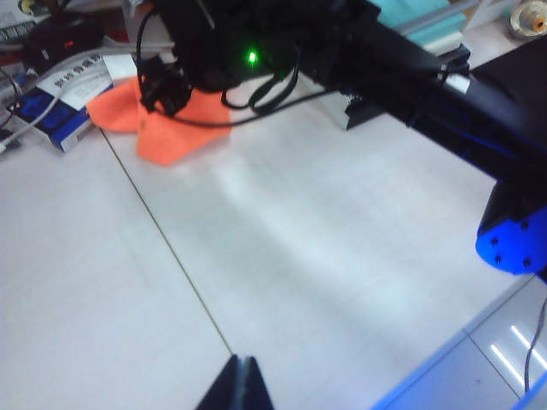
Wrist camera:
From where the picture was taken, the surface at <55, 290> is about 45 centimetres away.
The rag at <170, 132> is at a depth of 54 centimetres.
A straight line from the surface at <55, 290> to the rag at <170, 132> would be 24 centimetres long.
